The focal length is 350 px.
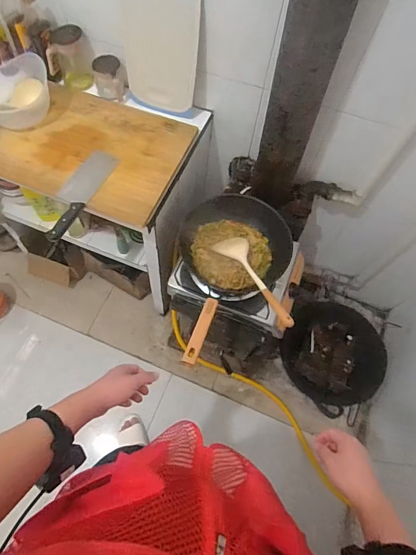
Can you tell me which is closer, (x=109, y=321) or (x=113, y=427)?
(x=113, y=427)

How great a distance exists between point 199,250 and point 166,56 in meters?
0.539

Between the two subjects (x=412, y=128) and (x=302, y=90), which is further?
(x=412, y=128)

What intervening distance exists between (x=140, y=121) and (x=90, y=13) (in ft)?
1.027

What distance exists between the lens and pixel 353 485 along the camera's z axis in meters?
0.525

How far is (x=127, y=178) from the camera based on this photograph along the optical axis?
930mm

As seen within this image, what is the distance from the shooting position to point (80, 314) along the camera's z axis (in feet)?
5.275

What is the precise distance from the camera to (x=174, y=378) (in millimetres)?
1501

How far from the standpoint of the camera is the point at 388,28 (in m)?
0.734

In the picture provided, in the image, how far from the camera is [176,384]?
1.491 m

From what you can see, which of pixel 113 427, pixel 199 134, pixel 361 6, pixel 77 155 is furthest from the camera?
pixel 113 427

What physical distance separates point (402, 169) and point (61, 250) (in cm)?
141.4

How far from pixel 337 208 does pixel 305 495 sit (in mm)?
1094

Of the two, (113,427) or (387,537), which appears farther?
(113,427)

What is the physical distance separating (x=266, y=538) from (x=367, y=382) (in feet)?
3.889

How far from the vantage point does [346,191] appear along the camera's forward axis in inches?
42.81

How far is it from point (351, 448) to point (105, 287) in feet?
4.308

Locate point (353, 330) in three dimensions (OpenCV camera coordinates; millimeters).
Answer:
(604, 221, 1493)

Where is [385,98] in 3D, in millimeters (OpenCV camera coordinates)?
(416, -422, 830)

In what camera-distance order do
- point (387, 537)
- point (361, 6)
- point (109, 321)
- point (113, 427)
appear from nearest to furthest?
point (387, 537) < point (361, 6) < point (113, 427) < point (109, 321)

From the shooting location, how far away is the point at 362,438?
146.1 cm

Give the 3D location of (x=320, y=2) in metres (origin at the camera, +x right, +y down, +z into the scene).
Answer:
(0.199, -0.492, 0.620)

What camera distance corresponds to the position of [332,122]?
0.951m
